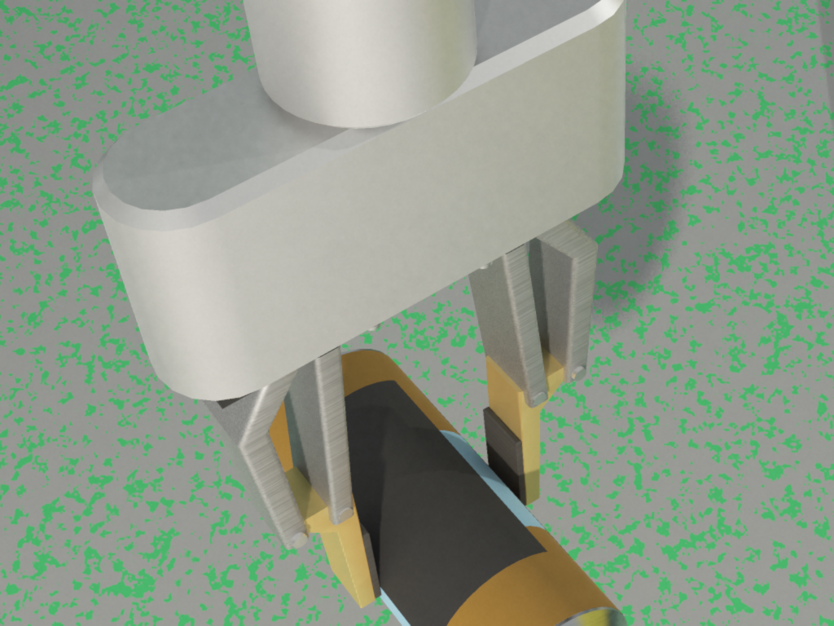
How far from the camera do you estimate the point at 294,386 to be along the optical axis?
1.325 feet

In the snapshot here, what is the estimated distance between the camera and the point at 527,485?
481 mm

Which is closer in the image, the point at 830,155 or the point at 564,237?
the point at 564,237

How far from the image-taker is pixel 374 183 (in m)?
0.342

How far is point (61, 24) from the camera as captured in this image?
0.737m

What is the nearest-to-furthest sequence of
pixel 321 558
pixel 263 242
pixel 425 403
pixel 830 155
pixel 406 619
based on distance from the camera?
1. pixel 263 242
2. pixel 406 619
3. pixel 425 403
4. pixel 321 558
5. pixel 830 155

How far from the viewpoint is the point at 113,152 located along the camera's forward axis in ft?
1.094

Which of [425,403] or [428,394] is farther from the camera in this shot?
[428,394]

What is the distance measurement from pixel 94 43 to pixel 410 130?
0.433 m

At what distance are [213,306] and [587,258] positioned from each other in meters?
0.126

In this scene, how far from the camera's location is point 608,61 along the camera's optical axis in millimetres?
364

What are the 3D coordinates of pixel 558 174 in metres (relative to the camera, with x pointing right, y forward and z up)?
(0.035, 0.378, 0.035)

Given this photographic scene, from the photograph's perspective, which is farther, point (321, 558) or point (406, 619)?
point (321, 558)

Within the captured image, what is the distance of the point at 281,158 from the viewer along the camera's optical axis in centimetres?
32.7

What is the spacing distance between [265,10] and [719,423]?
38.4 cm

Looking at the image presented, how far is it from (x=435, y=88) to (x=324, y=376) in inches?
3.59

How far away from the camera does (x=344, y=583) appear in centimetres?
47.1

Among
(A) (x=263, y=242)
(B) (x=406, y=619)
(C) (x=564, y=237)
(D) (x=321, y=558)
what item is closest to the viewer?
(A) (x=263, y=242)

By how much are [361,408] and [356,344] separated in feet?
0.575

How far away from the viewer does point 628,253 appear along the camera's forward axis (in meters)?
0.682

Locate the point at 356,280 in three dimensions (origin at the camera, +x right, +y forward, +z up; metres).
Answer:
(-0.014, 0.358, 0.008)

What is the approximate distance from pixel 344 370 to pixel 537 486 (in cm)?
7.4

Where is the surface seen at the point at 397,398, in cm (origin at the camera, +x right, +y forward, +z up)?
(-0.6, 49.2, -2.8)
